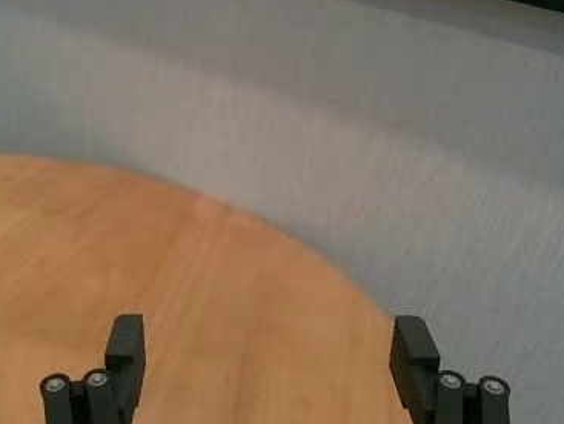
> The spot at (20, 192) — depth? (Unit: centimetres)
51.6 cm.
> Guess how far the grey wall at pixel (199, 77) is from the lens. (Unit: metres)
The grey wall at pixel (199, 77) sits about 0.539 m away.
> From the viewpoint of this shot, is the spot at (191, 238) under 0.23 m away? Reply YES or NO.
NO.
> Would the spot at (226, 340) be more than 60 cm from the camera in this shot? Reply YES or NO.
NO.
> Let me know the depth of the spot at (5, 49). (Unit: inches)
Maybe 24.0 in.
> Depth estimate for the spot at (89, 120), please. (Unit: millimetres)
About 604 mm from the camera.
